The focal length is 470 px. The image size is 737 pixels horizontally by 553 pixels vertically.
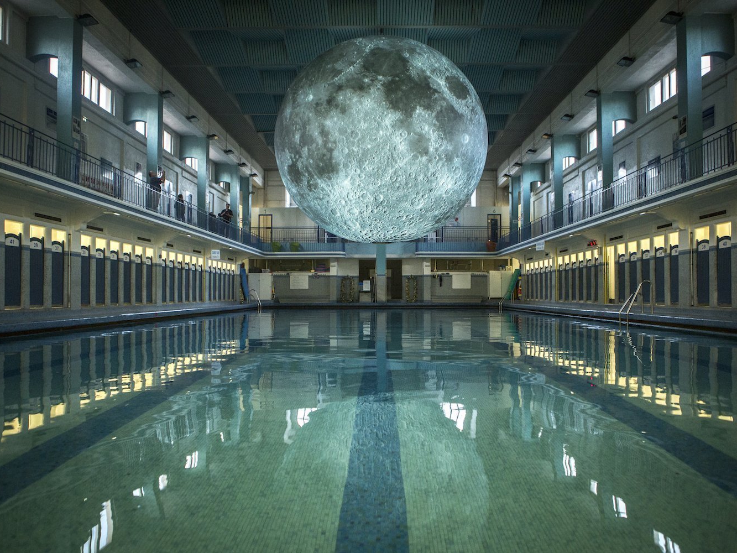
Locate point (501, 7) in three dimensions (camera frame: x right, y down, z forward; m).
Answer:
(3.76, -7.61, 13.22)

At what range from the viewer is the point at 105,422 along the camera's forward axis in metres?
3.07

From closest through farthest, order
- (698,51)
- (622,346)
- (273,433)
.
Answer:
1. (273,433)
2. (622,346)
3. (698,51)

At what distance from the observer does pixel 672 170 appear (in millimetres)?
15153

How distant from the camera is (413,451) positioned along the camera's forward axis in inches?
97.1

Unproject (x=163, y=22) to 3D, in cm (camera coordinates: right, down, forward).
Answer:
(-640, -792, 1491)

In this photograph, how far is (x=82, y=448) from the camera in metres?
2.58

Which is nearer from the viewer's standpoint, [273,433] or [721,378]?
[273,433]

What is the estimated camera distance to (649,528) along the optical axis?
5.28 feet

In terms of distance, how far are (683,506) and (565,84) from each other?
2066 cm

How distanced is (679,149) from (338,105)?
49.9 feet

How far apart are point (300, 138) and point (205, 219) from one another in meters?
22.1

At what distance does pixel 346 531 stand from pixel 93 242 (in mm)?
17424

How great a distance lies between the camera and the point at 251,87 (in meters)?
18.5

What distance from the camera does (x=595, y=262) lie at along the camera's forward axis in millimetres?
20451

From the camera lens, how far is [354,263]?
33919 mm

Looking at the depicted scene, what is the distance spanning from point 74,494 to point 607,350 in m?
6.81

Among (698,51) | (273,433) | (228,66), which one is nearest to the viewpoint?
(273,433)

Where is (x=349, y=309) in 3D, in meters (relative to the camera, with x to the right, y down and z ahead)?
(-1.02, 1.78, 25.10)

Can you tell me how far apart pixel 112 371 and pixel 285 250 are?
88.7 ft

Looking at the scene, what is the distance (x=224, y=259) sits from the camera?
28.8 meters

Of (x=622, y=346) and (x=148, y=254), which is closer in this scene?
(x=622, y=346)

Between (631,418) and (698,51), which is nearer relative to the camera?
(631,418)
